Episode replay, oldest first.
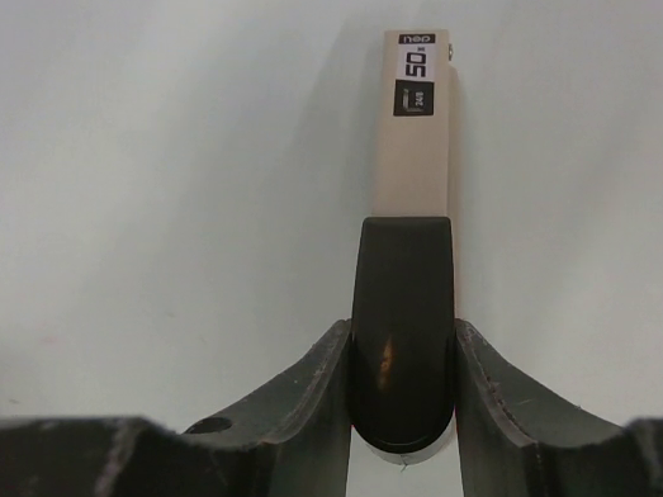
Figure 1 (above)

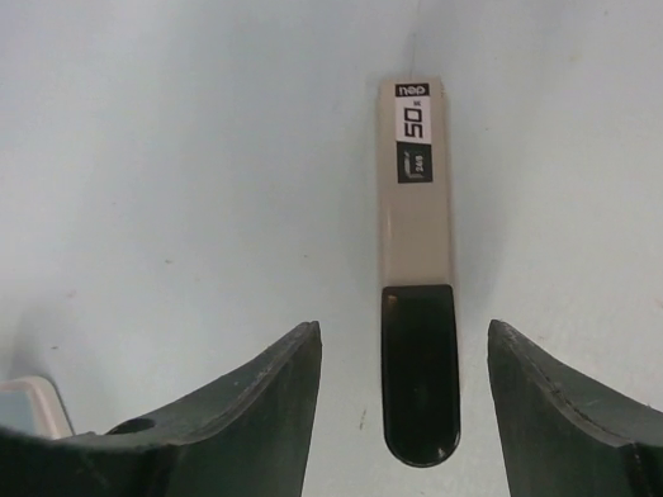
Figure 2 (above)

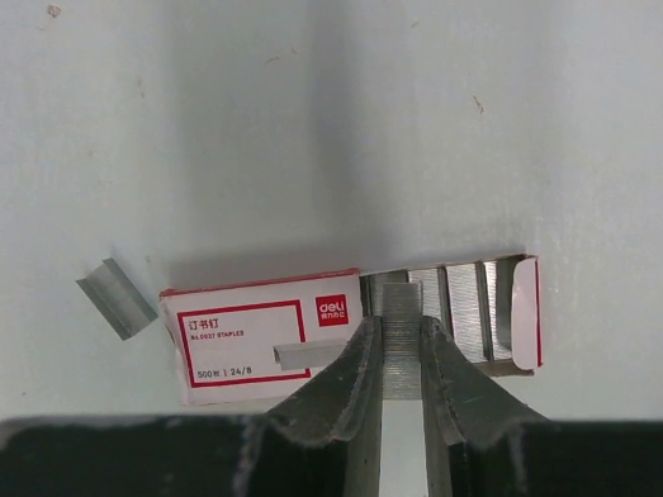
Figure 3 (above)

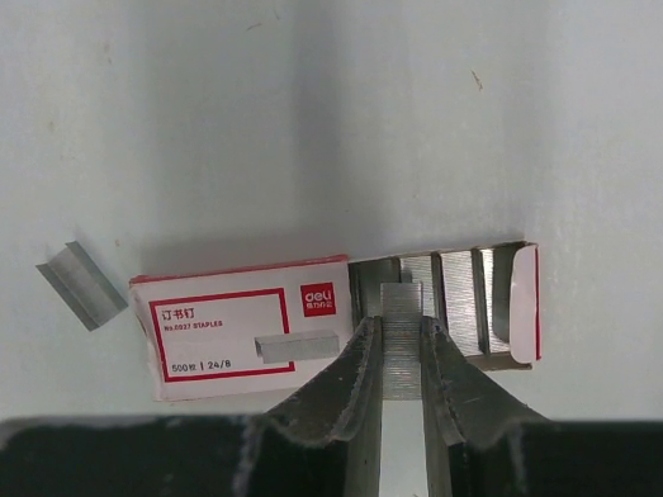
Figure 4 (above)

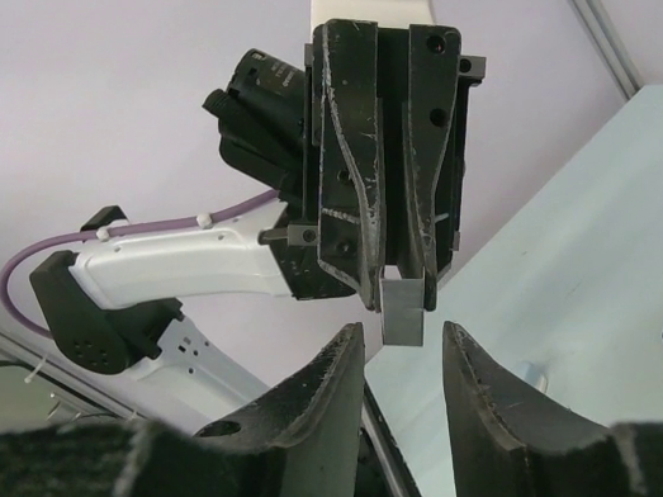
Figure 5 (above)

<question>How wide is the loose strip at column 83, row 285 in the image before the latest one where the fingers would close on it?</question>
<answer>16 mm</answer>
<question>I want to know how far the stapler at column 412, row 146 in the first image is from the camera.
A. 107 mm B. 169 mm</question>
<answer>B. 169 mm</answer>
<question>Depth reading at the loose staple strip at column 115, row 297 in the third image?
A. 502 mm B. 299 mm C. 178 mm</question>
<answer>C. 178 mm</answer>
